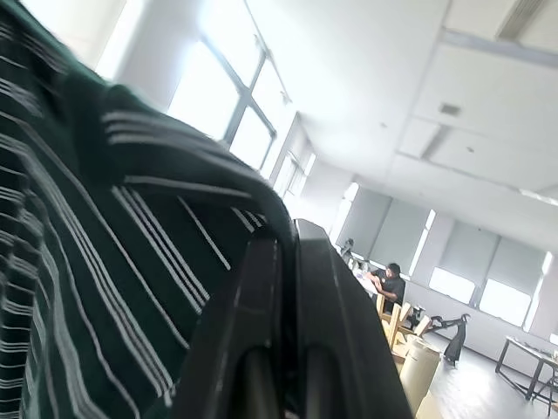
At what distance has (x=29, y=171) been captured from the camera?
0.153 metres

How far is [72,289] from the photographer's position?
0.439ft

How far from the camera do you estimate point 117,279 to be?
0.120 m

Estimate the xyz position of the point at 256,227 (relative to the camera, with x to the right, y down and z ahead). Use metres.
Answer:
(-0.009, 0.002, 0.094)

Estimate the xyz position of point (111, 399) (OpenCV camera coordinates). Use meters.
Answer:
(-0.073, 0.077, 0.114)

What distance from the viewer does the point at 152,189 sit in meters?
0.109

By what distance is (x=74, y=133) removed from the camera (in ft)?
0.394

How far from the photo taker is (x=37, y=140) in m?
0.142

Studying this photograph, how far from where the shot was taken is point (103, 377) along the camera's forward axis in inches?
4.60

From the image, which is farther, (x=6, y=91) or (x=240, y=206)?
(x=6, y=91)

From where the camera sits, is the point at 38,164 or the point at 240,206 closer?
the point at 240,206

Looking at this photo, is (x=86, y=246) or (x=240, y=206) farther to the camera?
(x=86, y=246)

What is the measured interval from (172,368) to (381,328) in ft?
0.280

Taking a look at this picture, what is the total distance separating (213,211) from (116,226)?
0.052m

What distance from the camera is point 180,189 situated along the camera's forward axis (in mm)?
104

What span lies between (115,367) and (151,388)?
0.021 meters

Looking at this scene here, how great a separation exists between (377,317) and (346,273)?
12mm

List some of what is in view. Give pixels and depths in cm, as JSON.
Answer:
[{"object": "T-shirt", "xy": [88, 263], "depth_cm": 13.0}]
